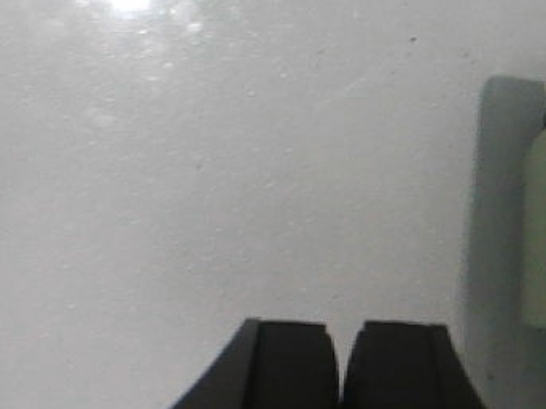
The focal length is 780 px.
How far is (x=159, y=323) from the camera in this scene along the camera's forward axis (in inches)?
12.19

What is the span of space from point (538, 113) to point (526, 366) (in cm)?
11.8

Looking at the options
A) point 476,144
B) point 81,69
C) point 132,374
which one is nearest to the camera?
point 132,374

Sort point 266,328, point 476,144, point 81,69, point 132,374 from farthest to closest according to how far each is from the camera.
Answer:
point 476,144
point 81,69
point 132,374
point 266,328

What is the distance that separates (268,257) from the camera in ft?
1.06

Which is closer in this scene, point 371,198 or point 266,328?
point 266,328

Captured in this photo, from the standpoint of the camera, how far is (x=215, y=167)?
1.072ft

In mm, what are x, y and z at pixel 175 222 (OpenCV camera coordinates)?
(-39, 7, 319)

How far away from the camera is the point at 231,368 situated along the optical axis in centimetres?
10.0

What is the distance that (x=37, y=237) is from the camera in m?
0.31

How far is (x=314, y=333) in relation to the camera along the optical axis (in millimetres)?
112

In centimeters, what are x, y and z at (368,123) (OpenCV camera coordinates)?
(4.2, -3.6, 34.3)

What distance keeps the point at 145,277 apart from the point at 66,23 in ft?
0.36

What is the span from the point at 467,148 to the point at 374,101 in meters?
0.05

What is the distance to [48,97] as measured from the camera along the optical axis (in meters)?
0.32

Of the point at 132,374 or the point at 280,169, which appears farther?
the point at 280,169

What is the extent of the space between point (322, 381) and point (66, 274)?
22.4cm

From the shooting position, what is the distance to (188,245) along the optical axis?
318mm

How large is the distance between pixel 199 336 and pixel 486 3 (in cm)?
20.5

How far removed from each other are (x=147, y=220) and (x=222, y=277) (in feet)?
0.12

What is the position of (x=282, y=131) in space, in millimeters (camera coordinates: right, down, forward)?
(4, -31, 336)

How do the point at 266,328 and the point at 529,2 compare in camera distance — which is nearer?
the point at 266,328

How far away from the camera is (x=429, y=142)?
0.35 meters
